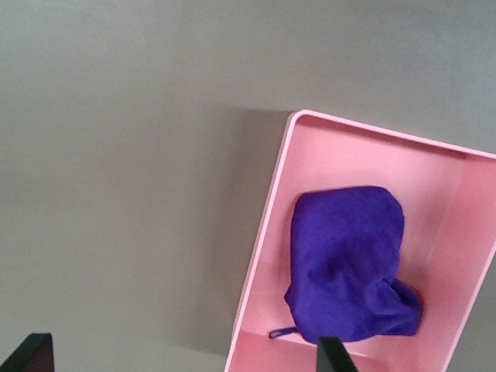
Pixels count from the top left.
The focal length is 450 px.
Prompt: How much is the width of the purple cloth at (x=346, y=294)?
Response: 135 millimeters.

